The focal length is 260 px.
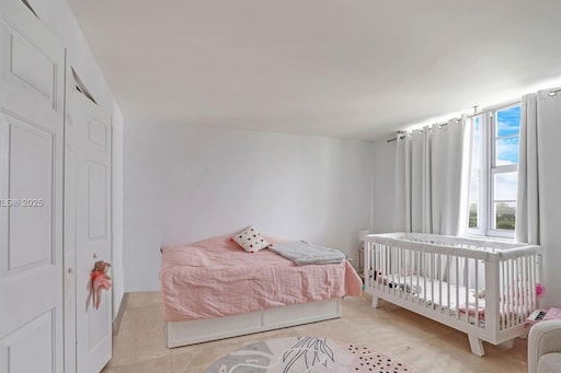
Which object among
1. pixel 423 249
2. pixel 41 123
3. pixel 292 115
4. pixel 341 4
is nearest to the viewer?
pixel 41 123

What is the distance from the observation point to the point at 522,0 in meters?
1.62

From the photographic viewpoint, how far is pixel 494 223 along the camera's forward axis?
334 centimetres

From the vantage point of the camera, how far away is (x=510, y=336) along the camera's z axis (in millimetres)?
2300

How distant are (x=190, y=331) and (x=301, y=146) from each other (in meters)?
3.21

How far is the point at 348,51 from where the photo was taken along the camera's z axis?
2.02 metres

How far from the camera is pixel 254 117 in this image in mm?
3461

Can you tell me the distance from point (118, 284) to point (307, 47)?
3065 millimetres

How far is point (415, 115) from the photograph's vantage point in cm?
353

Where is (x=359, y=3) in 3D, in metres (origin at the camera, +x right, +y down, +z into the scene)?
(0.41, -0.98, 1.54)

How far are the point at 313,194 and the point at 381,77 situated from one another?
7.77ft

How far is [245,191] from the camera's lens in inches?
158

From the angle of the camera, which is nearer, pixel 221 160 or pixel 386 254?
pixel 386 254

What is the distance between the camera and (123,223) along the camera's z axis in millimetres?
3266

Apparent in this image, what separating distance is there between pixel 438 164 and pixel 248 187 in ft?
8.53

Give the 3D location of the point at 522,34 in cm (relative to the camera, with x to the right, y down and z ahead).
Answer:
(151, -95, 192)

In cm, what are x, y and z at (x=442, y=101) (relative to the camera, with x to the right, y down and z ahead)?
(168, -89, 305)

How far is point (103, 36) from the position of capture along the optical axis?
1677mm

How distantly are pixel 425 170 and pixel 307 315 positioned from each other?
8.31 feet

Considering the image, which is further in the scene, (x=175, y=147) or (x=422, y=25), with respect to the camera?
(x=175, y=147)

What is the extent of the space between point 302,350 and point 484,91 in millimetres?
2971

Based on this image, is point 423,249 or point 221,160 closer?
point 423,249

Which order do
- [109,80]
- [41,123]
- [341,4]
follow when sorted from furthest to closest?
[109,80]
[341,4]
[41,123]
